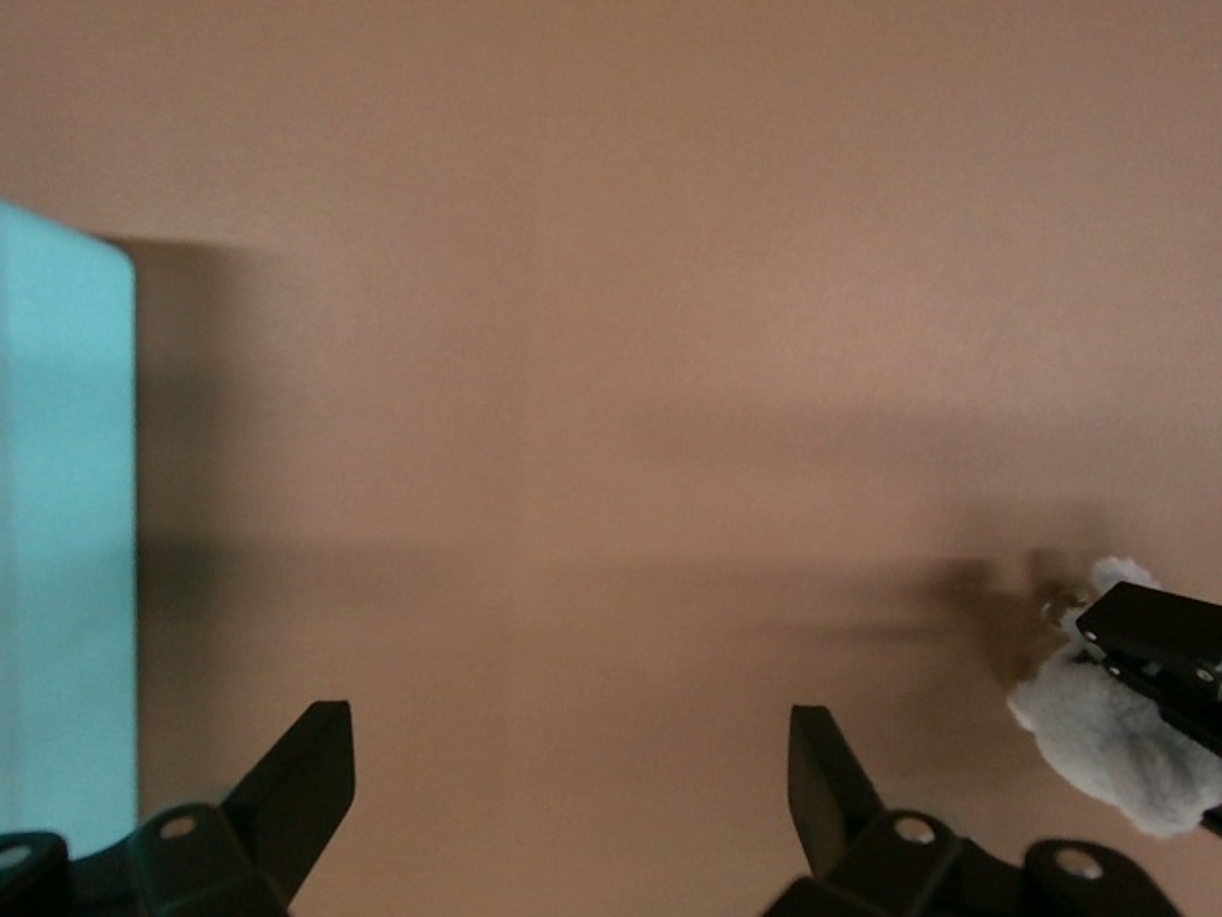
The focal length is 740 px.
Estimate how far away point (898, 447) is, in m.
0.353
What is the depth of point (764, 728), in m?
0.369
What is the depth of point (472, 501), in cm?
34.2
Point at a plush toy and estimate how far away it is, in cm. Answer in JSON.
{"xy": [1104, 736], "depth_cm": 30.1}
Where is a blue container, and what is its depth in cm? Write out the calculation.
Pixel: (65, 281)
Opposite edges: (68, 230), (68, 837)
Apparent size = 837 - 230 = 607 px
Actual size ≈ 23.2 cm
Distance from the camera = focal length * actual size / apparent size = 740 * 23.2 / 607 = 28.3 cm
